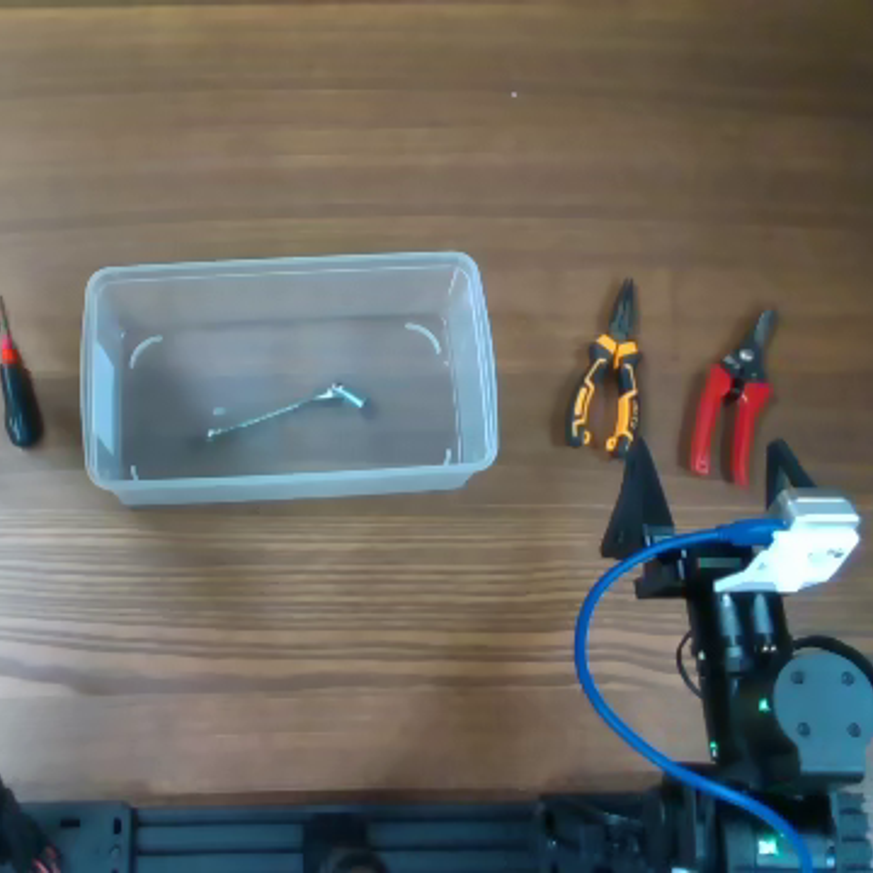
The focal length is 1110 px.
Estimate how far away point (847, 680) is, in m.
0.592
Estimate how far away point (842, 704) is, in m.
0.587
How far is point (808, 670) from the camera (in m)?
0.594
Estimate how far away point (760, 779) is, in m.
0.621
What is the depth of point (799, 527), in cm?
72.3
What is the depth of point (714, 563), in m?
0.675
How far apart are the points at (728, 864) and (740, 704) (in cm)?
9.1
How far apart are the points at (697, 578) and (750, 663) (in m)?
0.058
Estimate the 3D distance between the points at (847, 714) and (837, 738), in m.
0.014
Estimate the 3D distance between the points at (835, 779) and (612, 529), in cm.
20.7
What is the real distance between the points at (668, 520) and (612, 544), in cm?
4.9
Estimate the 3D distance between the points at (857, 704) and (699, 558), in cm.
12.2
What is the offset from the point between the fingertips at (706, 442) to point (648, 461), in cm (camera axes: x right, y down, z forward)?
-4.8, 1.2, -2.9
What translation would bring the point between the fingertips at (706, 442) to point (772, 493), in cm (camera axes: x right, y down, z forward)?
4.7, 3.5, 0.8
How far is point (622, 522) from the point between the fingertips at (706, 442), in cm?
8.1
